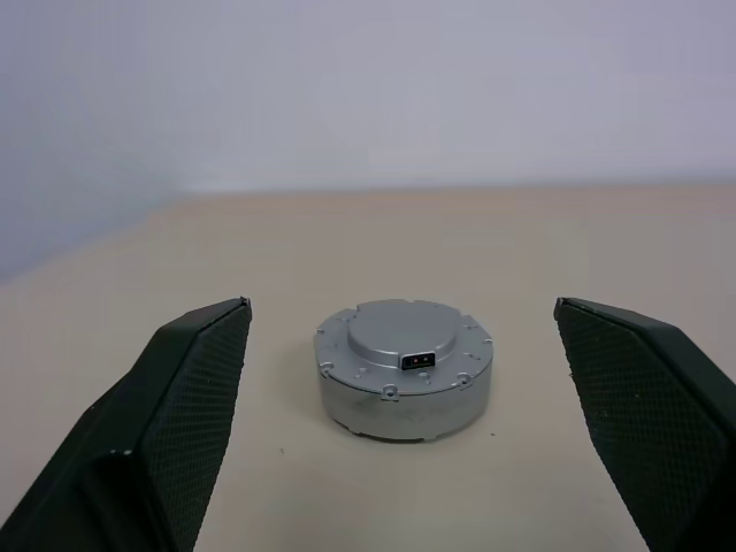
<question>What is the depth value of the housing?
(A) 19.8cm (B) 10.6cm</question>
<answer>A</answer>
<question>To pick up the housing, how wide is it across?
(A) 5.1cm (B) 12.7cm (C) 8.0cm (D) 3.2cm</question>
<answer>C</answer>
